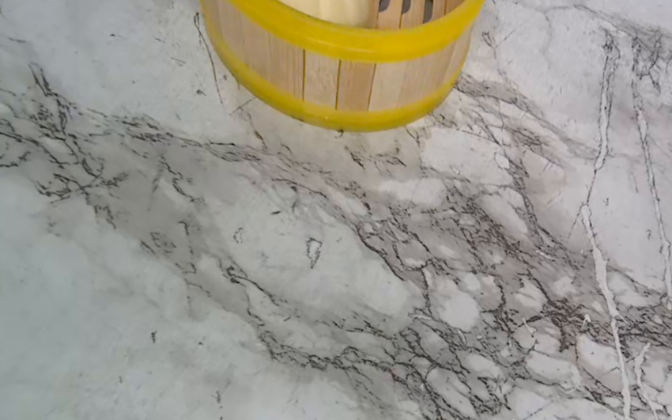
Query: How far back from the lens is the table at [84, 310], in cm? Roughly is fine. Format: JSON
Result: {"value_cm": 27}
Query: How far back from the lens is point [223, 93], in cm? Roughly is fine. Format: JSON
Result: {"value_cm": 34}
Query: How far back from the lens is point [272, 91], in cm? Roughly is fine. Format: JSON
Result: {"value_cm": 32}
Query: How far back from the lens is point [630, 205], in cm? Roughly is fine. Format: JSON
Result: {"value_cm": 32}
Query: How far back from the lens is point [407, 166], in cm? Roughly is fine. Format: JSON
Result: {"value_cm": 32}
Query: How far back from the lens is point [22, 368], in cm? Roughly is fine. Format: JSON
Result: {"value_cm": 26}
